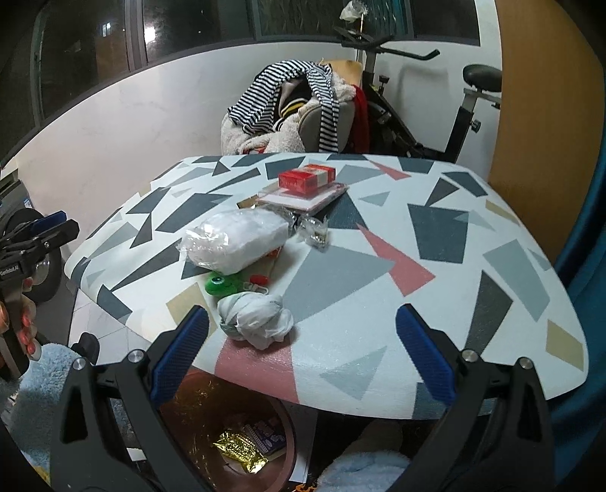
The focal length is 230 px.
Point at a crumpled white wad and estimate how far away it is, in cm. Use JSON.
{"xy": [257, 317], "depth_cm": 18.2}
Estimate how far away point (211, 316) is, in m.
0.232
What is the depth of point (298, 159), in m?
0.587
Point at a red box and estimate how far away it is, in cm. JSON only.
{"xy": [307, 178], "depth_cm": 34.5}
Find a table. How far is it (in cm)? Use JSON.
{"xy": [436, 212], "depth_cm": 33.8}
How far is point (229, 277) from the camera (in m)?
0.244
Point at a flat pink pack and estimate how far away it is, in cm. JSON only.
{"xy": [303, 199], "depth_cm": 34.6}
